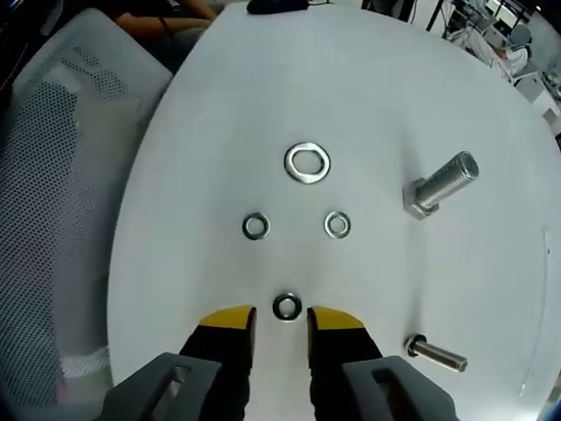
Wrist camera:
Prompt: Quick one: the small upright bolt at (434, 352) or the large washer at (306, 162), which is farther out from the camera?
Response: the large washer

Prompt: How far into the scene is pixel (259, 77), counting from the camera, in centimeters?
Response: 19.3 centimeters

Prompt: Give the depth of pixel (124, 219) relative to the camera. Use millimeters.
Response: 151 millimeters

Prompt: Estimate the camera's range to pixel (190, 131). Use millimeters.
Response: 174 millimeters

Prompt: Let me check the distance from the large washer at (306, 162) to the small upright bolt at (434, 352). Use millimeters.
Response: 163 millimeters

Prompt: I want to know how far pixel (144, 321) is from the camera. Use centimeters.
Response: 12.6 centimeters

